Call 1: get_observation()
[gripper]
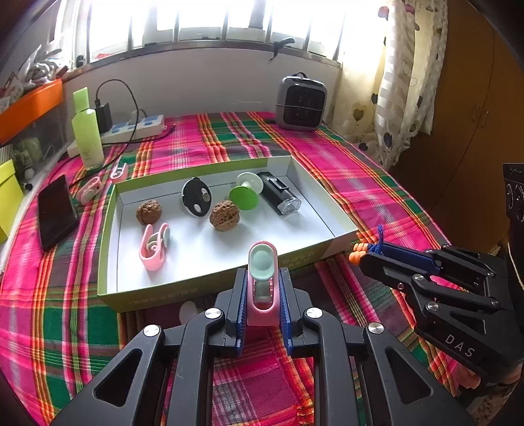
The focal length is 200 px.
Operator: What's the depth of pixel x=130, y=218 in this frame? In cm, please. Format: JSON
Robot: {"value_cm": 20.1}
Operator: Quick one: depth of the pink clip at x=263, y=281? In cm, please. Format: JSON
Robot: {"value_cm": 10.6}
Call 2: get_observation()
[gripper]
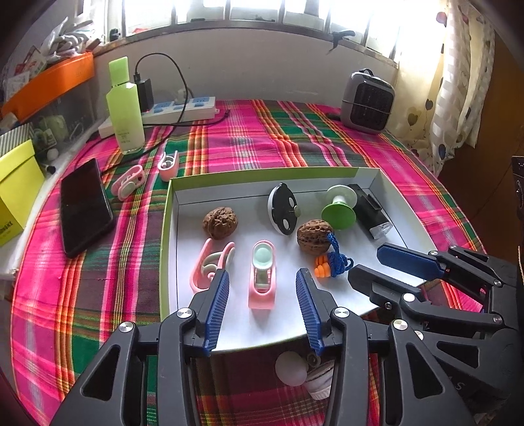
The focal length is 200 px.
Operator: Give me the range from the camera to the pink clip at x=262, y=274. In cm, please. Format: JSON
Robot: {"value_cm": 13.4}
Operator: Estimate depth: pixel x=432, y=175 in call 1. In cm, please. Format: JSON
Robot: {"value_cm": 70.1}
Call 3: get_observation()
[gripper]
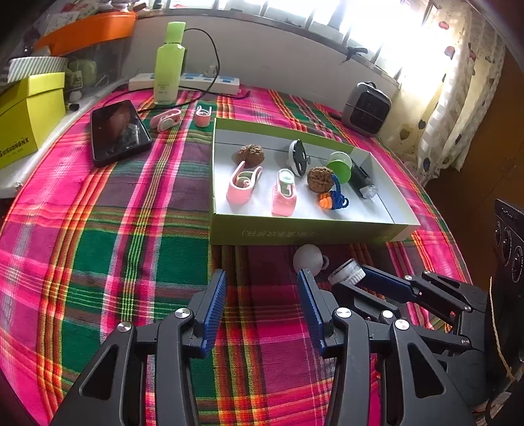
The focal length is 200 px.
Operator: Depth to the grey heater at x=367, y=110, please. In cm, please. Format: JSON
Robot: {"value_cm": 39.0}
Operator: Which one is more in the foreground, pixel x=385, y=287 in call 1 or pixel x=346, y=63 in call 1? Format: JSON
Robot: {"value": "pixel x=385, y=287 in call 1"}
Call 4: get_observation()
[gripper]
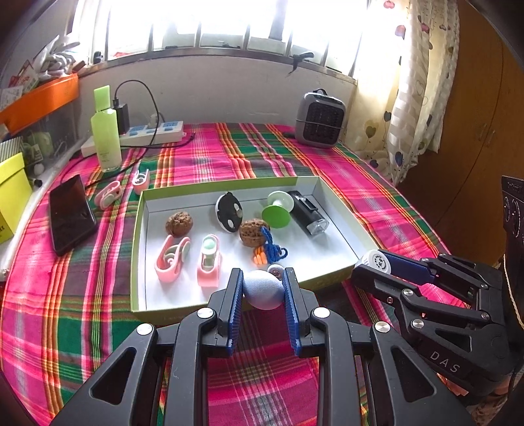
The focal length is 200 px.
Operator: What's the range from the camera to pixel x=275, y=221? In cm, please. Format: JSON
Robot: {"value_cm": 23.1}
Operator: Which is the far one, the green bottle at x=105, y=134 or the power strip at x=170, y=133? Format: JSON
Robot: {"value": "power strip"}
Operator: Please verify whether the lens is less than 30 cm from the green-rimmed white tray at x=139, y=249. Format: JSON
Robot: {"value": true}
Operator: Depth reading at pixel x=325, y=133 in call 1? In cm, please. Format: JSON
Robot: {"value_cm": 47.7}
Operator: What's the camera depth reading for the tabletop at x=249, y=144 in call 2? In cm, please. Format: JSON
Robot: {"value_cm": 27.1}
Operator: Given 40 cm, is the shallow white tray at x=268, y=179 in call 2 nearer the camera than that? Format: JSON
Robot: {"value": true}
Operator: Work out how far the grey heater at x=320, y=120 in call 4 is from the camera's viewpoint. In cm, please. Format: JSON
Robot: {"value_cm": 40.9}
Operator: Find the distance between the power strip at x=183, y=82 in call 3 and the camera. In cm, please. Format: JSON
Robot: {"value_cm": 32.1}
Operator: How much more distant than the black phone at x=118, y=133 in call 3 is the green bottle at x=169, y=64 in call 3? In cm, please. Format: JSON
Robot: {"value_cm": 3.7}
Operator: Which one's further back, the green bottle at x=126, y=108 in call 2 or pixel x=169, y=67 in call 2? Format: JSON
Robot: {"value": "pixel x=169, y=67 in call 2"}
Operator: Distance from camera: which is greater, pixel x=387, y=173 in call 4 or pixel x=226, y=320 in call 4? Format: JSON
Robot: {"value": "pixel x=387, y=173 in call 4"}
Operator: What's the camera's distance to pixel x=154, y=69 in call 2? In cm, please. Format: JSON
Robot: {"value_cm": 35.2}
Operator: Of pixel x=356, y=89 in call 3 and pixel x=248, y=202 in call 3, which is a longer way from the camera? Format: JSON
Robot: {"value": "pixel x=356, y=89 in call 3"}
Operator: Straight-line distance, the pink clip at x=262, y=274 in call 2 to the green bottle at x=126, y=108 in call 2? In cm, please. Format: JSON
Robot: {"value_cm": 28.1}
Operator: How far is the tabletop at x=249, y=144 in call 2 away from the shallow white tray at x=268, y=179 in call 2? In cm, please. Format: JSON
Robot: {"value_cm": 10.6}
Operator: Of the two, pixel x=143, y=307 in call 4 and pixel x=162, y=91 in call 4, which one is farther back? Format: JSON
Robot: {"value": "pixel x=162, y=91 in call 4"}
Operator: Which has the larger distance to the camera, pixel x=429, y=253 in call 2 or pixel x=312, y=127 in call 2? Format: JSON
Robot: {"value": "pixel x=312, y=127 in call 2"}
